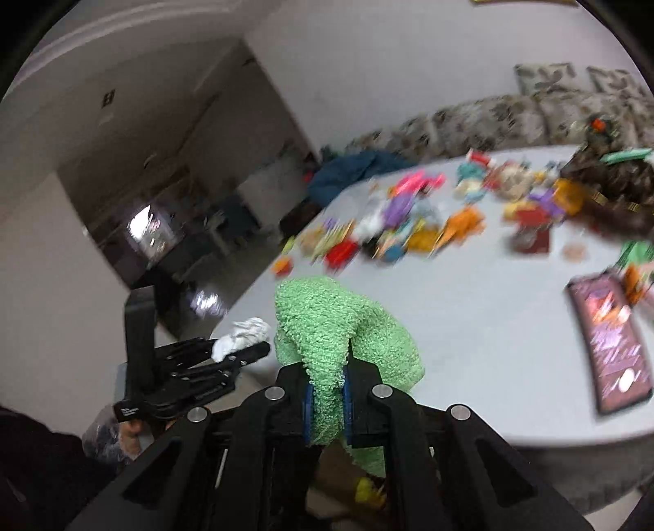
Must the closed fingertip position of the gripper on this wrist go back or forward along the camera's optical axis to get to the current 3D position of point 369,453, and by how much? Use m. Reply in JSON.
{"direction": "back", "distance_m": 0.023}

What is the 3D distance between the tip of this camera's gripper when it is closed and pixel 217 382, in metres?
0.120

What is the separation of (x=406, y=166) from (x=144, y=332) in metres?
1.722

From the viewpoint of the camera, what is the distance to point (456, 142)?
4.436 feet

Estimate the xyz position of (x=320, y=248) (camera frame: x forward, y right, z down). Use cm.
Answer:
(56.7, -2.2, -8.0)

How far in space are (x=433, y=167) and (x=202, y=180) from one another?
5558 mm

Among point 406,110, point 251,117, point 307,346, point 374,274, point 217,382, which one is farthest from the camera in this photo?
point 251,117

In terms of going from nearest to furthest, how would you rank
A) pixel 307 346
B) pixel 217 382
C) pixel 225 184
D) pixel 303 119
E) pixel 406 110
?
pixel 307 346, pixel 217 382, pixel 406 110, pixel 303 119, pixel 225 184

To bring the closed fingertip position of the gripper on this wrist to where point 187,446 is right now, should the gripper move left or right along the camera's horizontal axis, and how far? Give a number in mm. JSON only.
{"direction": "left", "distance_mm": 42}

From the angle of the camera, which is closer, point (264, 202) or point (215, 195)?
point (264, 202)

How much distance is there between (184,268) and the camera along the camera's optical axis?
4462mm

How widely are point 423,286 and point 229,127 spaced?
458.6 cm

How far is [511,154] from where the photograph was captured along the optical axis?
1.720 feet

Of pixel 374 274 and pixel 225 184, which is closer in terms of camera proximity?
pixel 374 274

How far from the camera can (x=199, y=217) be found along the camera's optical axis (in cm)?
455.0

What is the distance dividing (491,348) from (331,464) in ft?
2.116

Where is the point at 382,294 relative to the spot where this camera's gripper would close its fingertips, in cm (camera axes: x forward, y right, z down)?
(23.8, 7.6, -2.0)

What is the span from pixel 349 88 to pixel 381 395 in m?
2.235

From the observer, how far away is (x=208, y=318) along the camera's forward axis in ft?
9.176

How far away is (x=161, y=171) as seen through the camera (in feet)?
13.469

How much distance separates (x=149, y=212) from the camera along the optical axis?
4038 millimetres

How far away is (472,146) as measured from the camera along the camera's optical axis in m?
1.296

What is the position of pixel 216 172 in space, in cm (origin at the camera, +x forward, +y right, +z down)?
(440.4, -233.0, -226.7)

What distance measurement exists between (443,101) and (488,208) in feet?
5.010

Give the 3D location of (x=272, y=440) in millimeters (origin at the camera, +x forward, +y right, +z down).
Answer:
(65, -18, 48)

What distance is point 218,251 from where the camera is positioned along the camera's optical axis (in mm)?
4400

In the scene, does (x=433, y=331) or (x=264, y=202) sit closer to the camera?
(x=433, y=331)
